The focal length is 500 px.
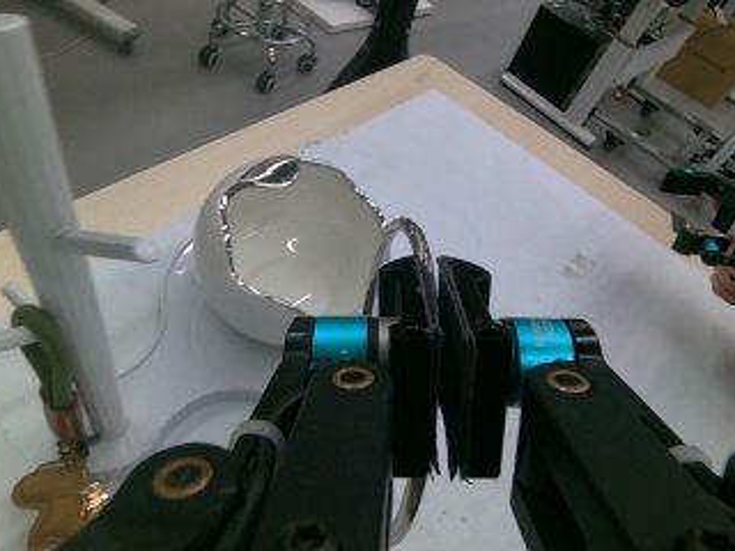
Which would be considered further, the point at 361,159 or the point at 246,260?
the point at 361,159

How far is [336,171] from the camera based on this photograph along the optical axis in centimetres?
36.7

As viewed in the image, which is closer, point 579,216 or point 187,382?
point 187,382

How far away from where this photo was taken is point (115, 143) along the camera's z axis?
1344 mm

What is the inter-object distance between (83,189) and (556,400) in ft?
4.51

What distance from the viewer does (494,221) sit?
542 millimetres

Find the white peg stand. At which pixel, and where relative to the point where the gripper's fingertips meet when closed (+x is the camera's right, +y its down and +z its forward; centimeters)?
[21,196], offset (-11.6, -3.1, 3.7)

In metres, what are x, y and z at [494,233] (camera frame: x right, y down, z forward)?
(0.137, -0.046, 0.531)

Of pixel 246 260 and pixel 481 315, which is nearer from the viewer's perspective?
pixel 481 315

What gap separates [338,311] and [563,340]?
30.9cm

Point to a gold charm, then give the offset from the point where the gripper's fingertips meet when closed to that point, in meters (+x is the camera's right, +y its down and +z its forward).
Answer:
(53, 490), offset (-0.181, 0.108, 0.158)

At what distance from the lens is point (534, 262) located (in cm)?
51.9

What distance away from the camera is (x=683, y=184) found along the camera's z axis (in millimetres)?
470

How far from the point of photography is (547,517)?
7.0 cm

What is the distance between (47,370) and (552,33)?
2197mm

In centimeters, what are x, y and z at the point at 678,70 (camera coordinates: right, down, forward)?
(167.2, -110.4, 260.7)

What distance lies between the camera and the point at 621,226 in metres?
0.60

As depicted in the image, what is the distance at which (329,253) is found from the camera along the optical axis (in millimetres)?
393

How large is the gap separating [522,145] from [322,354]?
669 mm

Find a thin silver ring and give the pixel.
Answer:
(414, 239)
